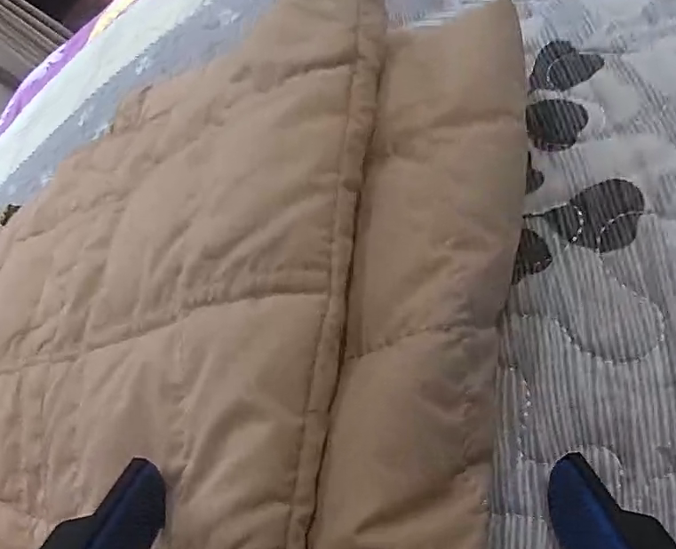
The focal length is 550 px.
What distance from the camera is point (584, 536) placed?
3.29 inches

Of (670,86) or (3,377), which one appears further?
(3,377)

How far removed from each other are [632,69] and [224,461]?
0.499 feet

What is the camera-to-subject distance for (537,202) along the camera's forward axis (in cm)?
13.9

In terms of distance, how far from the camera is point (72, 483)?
131 mm

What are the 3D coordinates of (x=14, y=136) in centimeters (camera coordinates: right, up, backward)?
(-41.6, 18.6, -60.4)

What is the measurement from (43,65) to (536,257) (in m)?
1.283

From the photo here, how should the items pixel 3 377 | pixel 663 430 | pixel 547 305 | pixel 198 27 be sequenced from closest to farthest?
pixel 663 430 → pixel 547 305 → pixel 3 377 → pixel 198 27

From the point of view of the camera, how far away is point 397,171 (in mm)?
125

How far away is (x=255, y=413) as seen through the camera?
0.103m

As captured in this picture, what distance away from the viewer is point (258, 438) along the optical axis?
0.101m

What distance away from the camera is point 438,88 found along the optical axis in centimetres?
13.1

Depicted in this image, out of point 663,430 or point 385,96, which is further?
point 385,96

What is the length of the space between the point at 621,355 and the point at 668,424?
1.9 centimetres

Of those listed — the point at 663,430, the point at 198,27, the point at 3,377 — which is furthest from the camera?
the point at 198,27

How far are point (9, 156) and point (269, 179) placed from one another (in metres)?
0.589

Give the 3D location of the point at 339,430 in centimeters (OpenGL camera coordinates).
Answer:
(0.0, -3.0, -10.4)

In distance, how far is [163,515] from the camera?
10.3cm

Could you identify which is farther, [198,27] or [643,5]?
[198,27]

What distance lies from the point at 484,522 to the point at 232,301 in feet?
0.234

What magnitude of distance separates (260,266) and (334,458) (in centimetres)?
4.4

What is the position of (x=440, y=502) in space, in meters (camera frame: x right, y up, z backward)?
(0.020, -0.043, -0.097)

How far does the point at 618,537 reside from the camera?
73 millimetres
